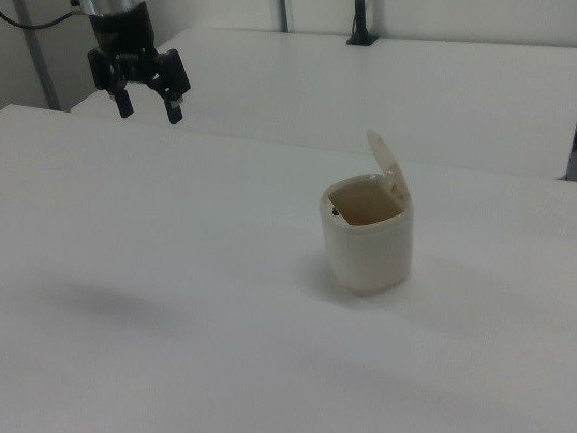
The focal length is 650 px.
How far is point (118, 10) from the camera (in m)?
0.821
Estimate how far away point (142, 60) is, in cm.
86.2
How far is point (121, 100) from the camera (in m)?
0.938
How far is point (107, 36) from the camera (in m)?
0.833
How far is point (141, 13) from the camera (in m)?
0.834
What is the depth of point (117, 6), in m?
0.805
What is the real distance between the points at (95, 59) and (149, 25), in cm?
10.4
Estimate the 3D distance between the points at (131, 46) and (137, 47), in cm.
0.9
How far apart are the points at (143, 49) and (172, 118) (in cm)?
10.2
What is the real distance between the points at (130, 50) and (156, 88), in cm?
6.2
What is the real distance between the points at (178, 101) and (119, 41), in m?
0.114
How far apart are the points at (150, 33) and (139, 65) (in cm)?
4.5
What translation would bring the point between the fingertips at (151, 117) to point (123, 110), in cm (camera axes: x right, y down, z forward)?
-4.3, -1.0, 1.1
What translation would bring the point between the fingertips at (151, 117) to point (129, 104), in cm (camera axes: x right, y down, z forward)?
-3.6, -2.1, 1.9
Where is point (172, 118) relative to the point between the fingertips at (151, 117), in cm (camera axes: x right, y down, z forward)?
3.5, 0.5, -3.7
